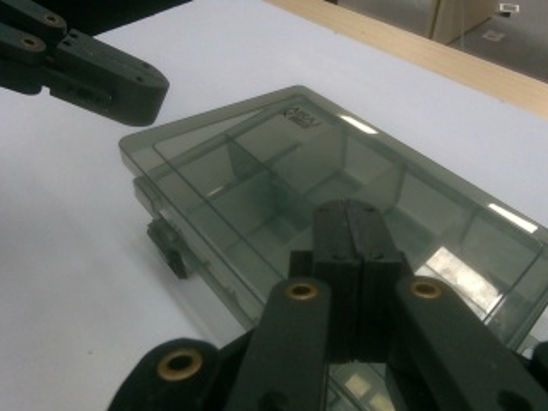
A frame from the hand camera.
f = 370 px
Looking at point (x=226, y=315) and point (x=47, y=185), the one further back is point (x=47, y=185).
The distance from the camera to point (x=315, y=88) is 34.3 cm.
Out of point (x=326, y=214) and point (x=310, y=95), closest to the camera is point (x=326, y=214).
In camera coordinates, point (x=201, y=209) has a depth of 22.0 cm.
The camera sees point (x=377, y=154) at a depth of 23.1 cm.
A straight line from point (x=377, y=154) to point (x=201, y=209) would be 11.3 cm long.
